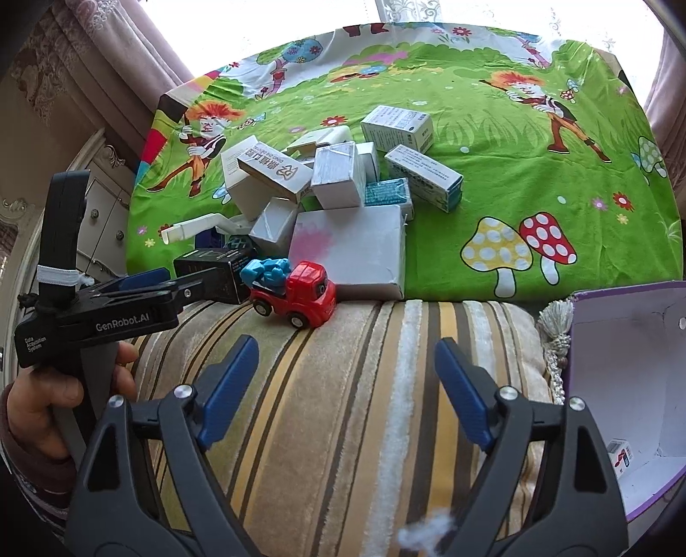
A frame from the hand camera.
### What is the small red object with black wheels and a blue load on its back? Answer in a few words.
a toy truck

### Okay, point <383, 163> versus the spot located at <311, 245>: which one's closer to the camera? Use a full sentence.
Comparing point <383, 163> and the spot located at <311, 245>, the smaller distance from the camera belongs to the spot located at <311, 245>.

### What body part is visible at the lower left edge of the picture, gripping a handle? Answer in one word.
Hand

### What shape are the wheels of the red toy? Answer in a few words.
round

